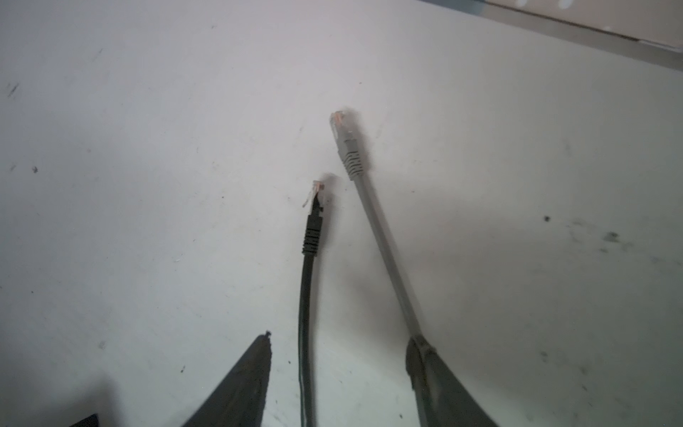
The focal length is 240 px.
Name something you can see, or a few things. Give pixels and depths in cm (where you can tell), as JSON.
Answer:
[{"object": "grey plug", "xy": [345, 141], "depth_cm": 15.8}, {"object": "black cable", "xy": [305, 314]}, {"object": "free black plug", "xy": [316, 207], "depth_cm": 15.2}]

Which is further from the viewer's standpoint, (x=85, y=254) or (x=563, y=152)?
(x=85, y=254)

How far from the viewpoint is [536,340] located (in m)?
0.127

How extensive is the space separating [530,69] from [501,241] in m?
0.119

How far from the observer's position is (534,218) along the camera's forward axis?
14.2 centimetres

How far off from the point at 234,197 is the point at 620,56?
0.919 ft

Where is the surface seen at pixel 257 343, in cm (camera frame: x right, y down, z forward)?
(-3.0, 4.5, 8.6)

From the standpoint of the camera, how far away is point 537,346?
0.126 m

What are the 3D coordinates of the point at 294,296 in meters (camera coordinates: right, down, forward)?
(-0.028, 0.050, 0.148)

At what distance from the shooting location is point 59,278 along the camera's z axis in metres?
0.173

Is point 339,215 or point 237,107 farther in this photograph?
point 237,107

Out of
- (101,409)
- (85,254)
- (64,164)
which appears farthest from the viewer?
(64,164)

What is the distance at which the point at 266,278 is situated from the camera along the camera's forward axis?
153 millimetres

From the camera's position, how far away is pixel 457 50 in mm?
179

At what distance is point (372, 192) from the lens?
159 millimetres

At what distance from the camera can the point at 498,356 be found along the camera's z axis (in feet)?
0.416

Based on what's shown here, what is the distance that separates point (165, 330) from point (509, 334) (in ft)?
0.670

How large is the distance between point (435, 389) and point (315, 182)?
0.388 ft
